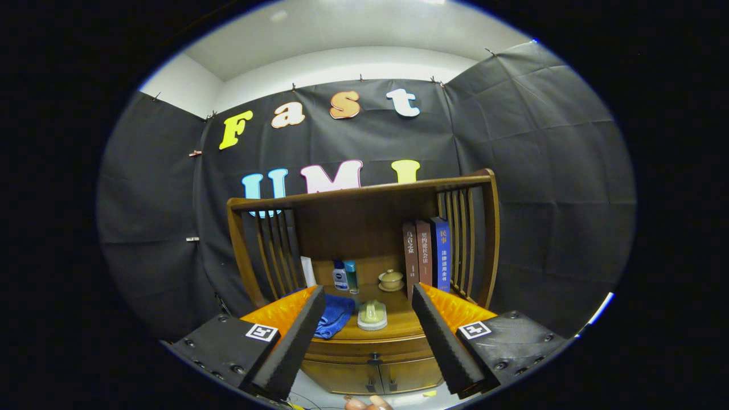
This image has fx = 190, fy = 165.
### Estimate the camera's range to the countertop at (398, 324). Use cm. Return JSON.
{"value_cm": 38.6}

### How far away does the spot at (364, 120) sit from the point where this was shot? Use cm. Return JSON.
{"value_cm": 104.7}

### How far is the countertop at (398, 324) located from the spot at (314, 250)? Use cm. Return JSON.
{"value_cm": 44.2}

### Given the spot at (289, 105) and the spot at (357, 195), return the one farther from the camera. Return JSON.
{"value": "spot at (289, 105)"}

